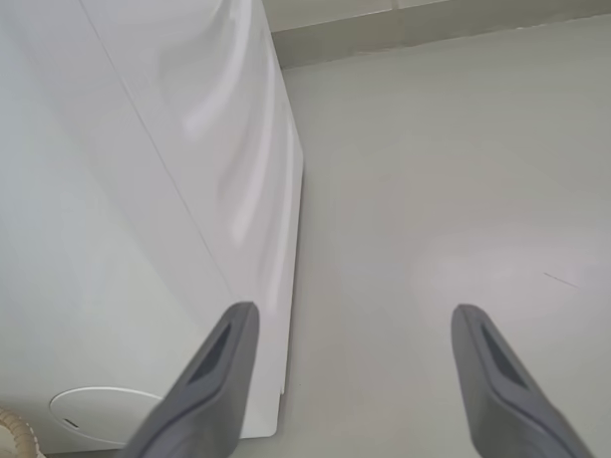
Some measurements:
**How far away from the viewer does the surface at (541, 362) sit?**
The camera sees the surface at (541, 362) at a depth of 43.8 centimetres.

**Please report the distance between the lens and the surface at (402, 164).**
The surface at (402, 164) is at a depth of 71.3 centimetres.

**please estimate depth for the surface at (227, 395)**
In this image, the depth of the surface at (227, 395) is roughly 8.6 centimetres.

